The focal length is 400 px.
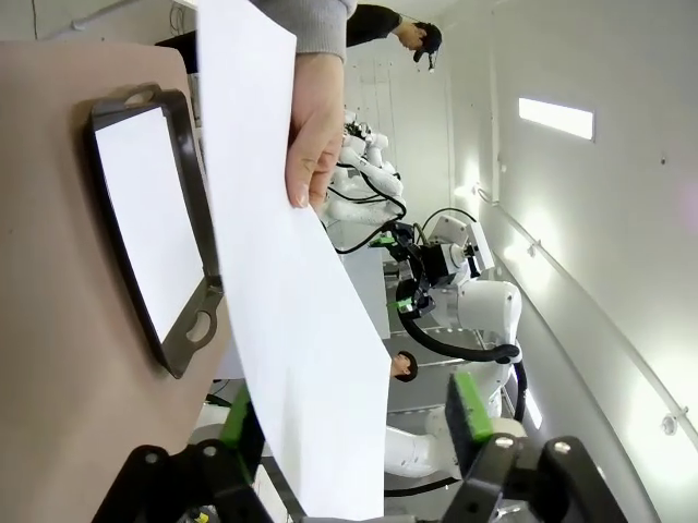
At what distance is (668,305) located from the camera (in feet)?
5.422

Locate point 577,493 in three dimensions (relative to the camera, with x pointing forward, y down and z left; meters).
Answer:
(0.075, 0.057, -0.058)

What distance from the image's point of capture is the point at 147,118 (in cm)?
50.5

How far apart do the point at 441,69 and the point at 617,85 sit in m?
3.265

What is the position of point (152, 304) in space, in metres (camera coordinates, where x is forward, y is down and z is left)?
(0.501, 0.053, 0.269)

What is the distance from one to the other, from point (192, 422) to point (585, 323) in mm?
2778

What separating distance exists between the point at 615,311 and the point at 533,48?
214.4cm

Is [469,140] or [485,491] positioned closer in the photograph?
[485,491]

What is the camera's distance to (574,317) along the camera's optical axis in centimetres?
264.7

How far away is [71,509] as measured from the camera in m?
0.266

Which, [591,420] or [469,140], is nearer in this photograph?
[591,420]

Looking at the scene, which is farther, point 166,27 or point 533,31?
point 533,31

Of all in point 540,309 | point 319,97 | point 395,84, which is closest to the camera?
point 319,97

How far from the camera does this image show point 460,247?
61.0cm

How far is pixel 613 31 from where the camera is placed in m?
1.668

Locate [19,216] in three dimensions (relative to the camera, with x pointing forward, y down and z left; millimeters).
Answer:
(267, -45, 296)

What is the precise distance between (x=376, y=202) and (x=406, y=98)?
3199mm

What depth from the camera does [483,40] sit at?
345.8 cm

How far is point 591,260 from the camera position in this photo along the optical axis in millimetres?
2408

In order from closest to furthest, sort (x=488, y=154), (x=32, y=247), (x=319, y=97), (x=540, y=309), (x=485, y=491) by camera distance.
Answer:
(x=485, y=491), (x=319, y=97), (x=32, y=247), (x=540, y=309), (x=488, y=154)

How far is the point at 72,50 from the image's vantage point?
0.320 m

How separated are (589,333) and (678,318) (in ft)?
2.958

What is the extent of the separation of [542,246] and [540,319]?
25.93 inches
